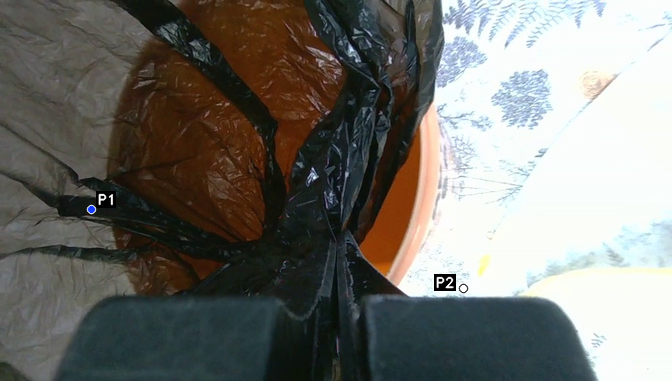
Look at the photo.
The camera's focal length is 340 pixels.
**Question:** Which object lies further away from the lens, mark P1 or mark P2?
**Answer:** mark P2

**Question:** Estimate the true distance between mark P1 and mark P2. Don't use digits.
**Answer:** thirty-five centimetres

